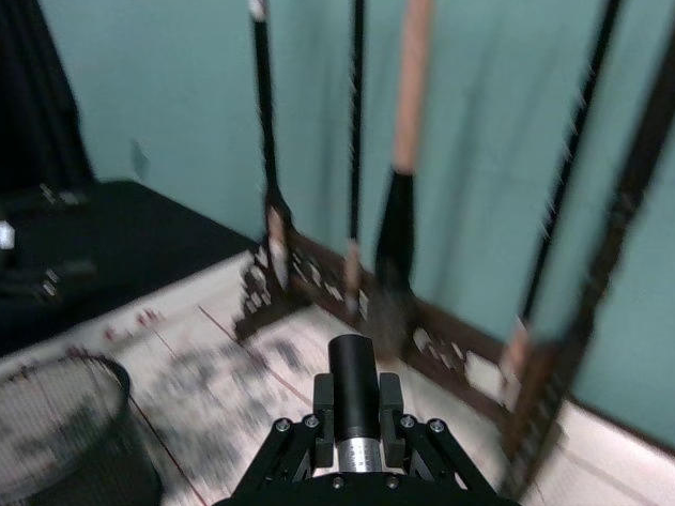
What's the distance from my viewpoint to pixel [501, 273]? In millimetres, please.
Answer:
about 356 millimetres
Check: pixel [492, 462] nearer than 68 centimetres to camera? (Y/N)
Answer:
Y
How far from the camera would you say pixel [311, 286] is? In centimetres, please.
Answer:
about 36.6 centimetres
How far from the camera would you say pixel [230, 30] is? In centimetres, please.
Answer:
about 46.2 centimetres
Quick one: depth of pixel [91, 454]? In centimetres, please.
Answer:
about 19.3 centimetres
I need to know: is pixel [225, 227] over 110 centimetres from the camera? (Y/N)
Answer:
N
